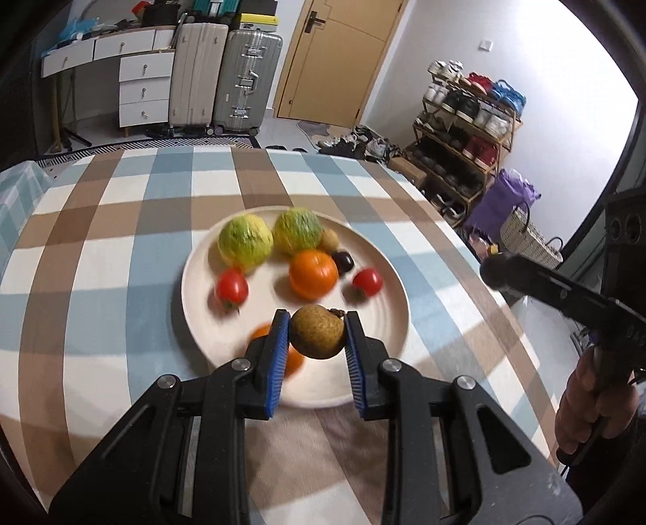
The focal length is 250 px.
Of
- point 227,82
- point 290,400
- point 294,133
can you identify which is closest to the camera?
point 290,400

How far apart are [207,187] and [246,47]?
5.319 feet

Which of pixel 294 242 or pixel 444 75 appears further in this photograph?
pixel 444 75

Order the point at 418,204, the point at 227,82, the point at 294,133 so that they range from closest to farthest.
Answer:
the point at 418,204 < the point at 227,82 < the point at 294,133

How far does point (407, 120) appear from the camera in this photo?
246.0cm

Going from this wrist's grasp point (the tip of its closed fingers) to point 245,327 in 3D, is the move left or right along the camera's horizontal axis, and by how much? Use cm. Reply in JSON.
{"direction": "left", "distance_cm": 6.7}

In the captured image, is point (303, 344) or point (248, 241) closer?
point (303, 344)

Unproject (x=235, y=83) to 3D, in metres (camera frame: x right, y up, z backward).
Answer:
(-0.590, 1.238, -1.440)

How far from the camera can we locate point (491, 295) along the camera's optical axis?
40.1 cm

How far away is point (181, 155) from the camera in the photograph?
1.361 feet

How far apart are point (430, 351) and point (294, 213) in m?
0.241

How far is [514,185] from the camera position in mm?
1251

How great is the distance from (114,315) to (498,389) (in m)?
0.500

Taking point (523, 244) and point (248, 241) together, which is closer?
point (248, 241)

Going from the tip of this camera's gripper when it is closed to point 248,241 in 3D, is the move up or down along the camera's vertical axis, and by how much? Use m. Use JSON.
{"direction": "up", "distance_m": 0.046}

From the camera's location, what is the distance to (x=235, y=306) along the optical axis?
21.9cm

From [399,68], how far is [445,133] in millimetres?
1451

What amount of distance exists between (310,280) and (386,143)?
2.619 meters

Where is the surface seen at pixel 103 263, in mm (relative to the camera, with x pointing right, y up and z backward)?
(-255, -13, -215)

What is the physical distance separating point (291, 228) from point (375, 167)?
45.5cm

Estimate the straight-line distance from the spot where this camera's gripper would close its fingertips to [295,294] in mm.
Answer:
145

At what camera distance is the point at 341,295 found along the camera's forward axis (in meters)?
0.291

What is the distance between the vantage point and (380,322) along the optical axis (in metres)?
0.276

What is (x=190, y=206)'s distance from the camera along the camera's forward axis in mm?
327

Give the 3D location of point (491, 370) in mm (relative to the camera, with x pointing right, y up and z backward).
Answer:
(262, -177, -274)

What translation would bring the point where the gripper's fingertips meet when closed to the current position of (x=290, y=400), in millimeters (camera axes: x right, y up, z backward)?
(-20, -81, -40)

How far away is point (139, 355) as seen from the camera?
17.2 cm
